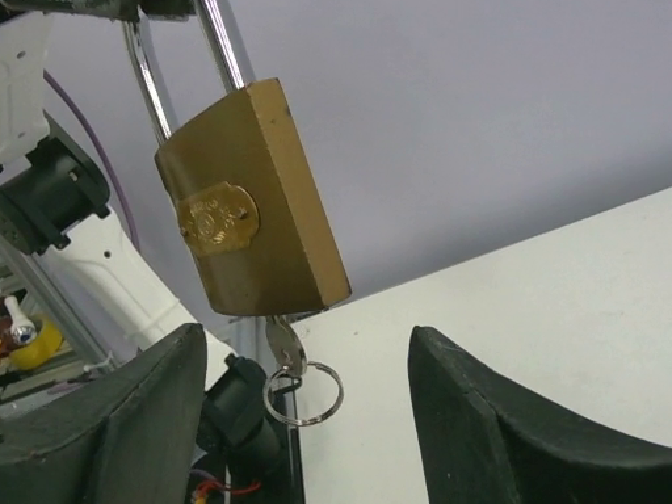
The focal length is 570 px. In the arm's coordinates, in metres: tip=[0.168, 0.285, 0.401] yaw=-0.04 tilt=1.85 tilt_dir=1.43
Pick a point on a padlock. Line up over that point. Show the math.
Padlock: at (230, 160)
Spot straight below the gripper: (305, 337)
Offset right in the picture ~ 0.001 m
Offset up in the picture ~ 0.004 m
Picture right, in the arm's axes = (cos(yaw), sin(yaw)) = (cos(-0.04), sin(-0.04)) = (0.999, -0.040)
Picture up, in the arm's axes = (-sin(yaw), cos(yaw)) = (0.040, 0.999)
Move = offset right * picture right + offset up * picture up = 0.001 * (0.999, -0.040) + 0.004 * (0.040, 0.999) = (0.001, 0.004) m
New position = tip + move = (0.168, 0.285) + (0.001, 0.004) = (0.169, 0.289) m
Distance to move = sqrt(0.001**2 + 0.004**2) = 0.004 m
Lined up already (within 0.02 m)? 0.004 < 0.02, so yes
